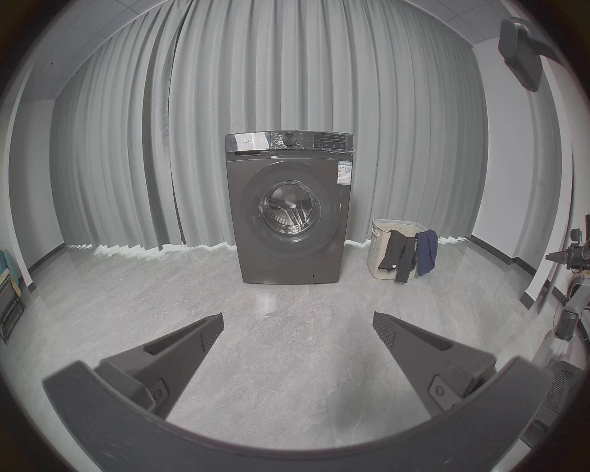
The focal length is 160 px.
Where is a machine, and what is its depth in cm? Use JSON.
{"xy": [289, 181], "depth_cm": 68.8}
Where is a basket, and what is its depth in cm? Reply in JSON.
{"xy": [378, 233], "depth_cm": 92.7}
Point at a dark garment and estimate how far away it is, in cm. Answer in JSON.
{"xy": [400, 254], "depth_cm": 81.2}
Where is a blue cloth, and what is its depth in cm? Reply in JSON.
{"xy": [427, 248], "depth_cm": 79.1}
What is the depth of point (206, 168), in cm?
114.0
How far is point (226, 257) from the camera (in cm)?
124.9
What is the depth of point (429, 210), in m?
1.362
